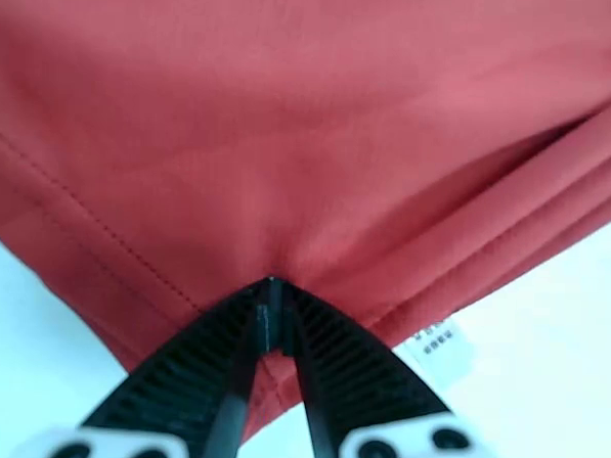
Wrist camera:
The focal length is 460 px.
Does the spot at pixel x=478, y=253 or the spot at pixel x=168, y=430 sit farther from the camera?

The spot at pixel x=478, y=253.

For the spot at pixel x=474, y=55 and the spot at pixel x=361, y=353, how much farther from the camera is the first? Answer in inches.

1.0in.

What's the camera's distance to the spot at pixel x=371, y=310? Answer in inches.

5.4in.

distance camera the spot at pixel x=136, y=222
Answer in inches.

4.8in.

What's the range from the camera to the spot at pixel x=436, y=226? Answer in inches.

5.4in.

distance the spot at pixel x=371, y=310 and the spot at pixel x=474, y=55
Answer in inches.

3.0in.

